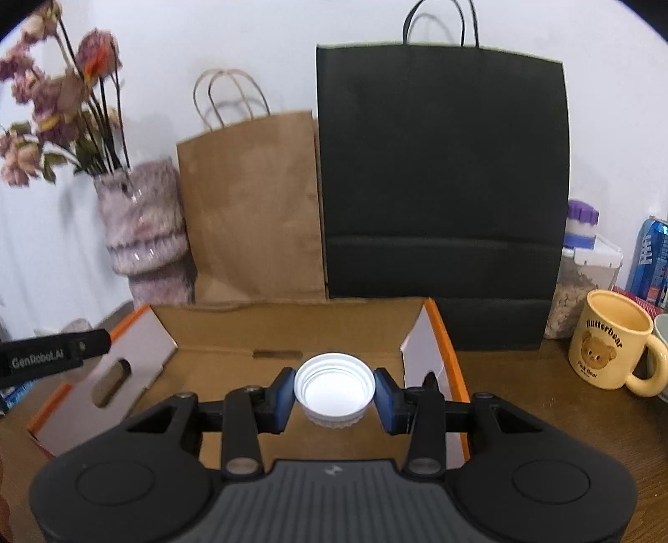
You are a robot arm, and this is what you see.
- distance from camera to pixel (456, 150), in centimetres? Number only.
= 24.7
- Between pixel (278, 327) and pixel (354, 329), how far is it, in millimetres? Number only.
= 82
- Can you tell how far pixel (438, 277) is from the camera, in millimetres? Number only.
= 304
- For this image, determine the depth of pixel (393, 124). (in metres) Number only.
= 0.249
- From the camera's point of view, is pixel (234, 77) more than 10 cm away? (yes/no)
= yes
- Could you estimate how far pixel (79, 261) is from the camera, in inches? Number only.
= 21.5
